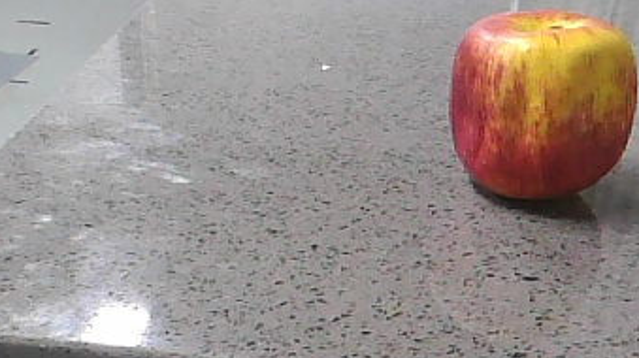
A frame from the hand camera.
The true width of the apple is 69 mm.
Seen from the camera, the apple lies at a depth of 337 mm.
